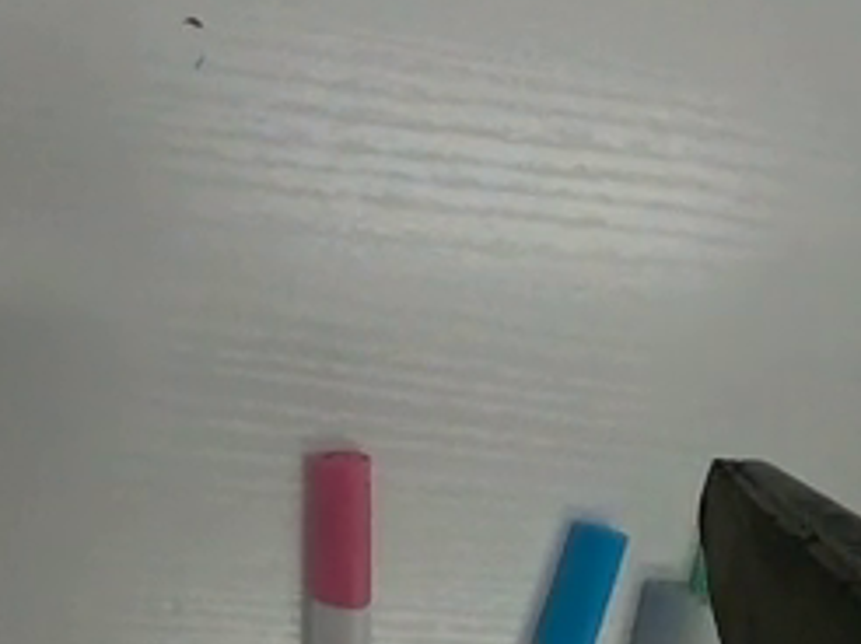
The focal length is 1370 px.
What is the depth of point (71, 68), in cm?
25.0
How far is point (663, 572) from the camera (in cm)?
31.4
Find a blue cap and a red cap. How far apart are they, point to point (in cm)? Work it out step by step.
Blue cap: at (593, 551), depth ≈ 30.2 cm
Red cap: at (337, 474), depth ≈ 27.6 cm
Gap across the image ≈ 5.9 cm
Depth gap = 30.2 - 27.6 = 2.6 cm
Straight-line distance = √(gap across the image² + depth gap²) = √(5.9² + 2.6²) = 6.4 cm
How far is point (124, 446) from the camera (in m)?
0.26
